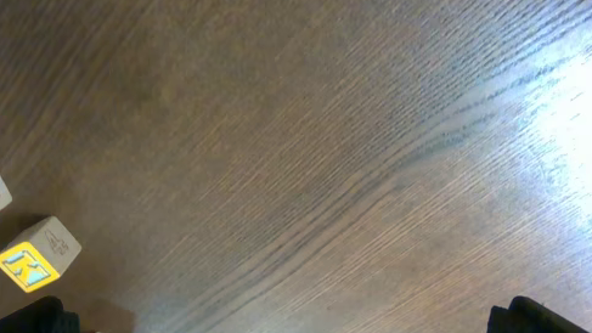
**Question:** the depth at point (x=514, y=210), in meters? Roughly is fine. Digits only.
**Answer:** 0.25

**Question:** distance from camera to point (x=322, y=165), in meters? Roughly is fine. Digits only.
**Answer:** 0.24

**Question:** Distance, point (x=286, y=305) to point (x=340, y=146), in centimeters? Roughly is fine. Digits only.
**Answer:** 12

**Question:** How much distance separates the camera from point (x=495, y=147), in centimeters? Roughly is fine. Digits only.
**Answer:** 23

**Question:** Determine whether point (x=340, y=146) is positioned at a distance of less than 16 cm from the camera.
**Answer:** no

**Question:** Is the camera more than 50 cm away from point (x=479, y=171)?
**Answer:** no

